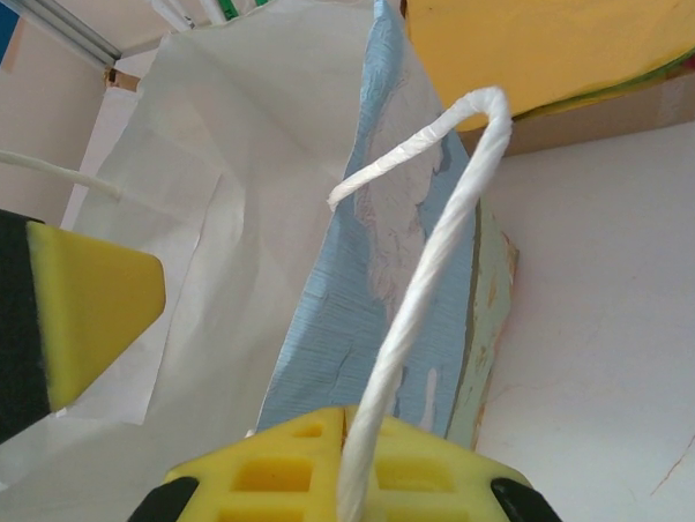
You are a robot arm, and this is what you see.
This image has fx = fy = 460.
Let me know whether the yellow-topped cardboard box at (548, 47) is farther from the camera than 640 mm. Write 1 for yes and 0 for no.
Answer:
0
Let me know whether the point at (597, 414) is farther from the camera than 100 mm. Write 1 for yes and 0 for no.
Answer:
1
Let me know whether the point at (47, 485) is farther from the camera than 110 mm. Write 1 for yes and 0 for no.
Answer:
1
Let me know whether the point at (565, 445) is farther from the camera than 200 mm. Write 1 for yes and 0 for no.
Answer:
1
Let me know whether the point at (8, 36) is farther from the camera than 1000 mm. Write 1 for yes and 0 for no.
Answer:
0
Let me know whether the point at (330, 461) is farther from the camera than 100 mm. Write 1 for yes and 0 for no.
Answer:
0
